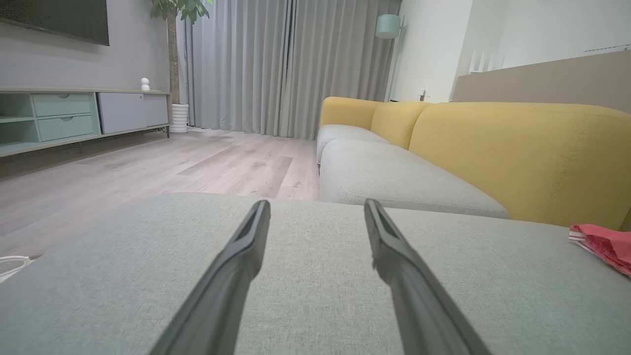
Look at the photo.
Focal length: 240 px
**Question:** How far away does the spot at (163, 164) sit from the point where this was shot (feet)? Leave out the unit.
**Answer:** 5.9

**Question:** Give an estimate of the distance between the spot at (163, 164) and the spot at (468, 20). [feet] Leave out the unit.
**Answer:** 8.0

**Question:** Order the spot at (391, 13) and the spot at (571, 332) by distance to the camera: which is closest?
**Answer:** spot at (571, 332)

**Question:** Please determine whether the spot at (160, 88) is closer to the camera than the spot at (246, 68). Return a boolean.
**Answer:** True

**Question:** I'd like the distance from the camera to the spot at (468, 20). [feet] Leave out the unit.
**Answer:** 5.3

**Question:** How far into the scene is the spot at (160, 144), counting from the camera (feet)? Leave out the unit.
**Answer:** 7.8

